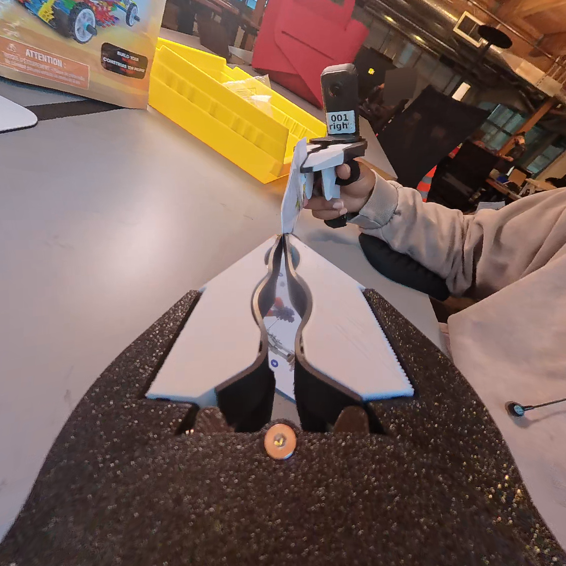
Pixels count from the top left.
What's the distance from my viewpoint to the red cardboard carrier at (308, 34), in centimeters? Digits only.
83.9
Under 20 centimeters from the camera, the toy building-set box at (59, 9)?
no
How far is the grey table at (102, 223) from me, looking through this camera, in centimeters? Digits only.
25.7
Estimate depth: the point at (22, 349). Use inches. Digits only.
6.6
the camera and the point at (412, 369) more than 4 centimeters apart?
yes
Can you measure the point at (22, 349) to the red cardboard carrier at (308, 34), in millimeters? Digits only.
1102
